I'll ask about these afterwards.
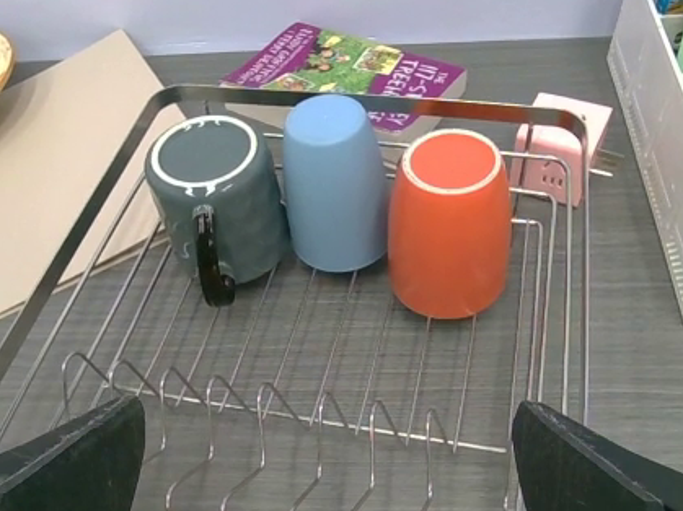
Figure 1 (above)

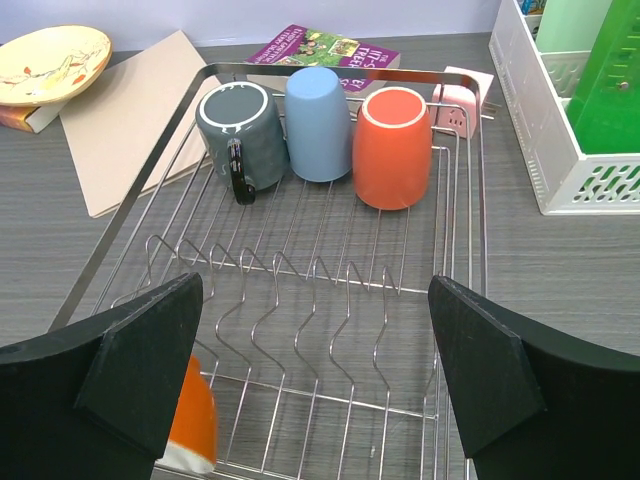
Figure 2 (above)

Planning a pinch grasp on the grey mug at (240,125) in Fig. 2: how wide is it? 8.1 cm wide.
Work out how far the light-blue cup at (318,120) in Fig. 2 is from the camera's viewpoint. It's roughly 38.6 cm from the lens.
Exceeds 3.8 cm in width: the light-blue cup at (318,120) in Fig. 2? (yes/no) Yes
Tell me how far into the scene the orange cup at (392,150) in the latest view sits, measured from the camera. Roughly 35.6 cm from the viewpoint.
